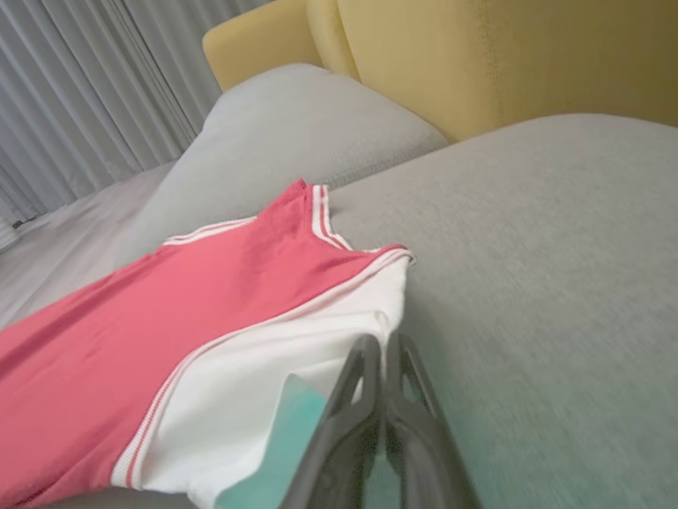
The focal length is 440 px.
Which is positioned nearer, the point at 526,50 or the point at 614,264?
the point at 614,264

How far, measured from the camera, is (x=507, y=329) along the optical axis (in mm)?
195

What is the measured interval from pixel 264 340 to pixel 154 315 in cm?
16.6

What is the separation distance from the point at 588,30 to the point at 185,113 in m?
3.338

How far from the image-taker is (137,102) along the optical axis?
3.409 m

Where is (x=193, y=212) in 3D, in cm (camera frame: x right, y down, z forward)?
(-21.4, -6.0, 68.1)

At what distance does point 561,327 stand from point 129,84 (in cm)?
373.6

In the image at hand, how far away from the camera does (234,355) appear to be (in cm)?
16.0

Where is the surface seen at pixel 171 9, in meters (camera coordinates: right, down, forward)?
(-1.089, -1.595, 3.165)

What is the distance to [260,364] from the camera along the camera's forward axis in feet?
0.494

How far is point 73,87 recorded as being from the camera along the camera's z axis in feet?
10.988

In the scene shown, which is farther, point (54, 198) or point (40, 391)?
point (54, 198)

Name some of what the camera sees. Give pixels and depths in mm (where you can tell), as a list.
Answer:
- sleeve [273,375]
- yellow cushion [502,41]: 548 mm

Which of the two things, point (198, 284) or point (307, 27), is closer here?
point (198, 284)

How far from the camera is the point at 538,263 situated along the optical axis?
0.227 metres

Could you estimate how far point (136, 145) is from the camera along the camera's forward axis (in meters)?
3.542

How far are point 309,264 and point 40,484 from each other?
0.554 ft

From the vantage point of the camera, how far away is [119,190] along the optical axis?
10.842 ft
